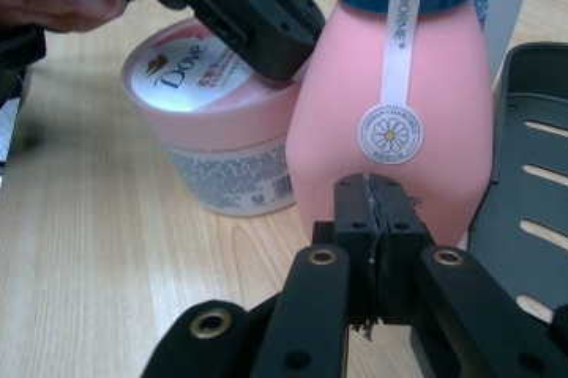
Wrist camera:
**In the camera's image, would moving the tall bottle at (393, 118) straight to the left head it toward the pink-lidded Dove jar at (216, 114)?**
yes

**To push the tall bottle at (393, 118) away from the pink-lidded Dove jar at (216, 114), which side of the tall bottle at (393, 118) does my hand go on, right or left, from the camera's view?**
left

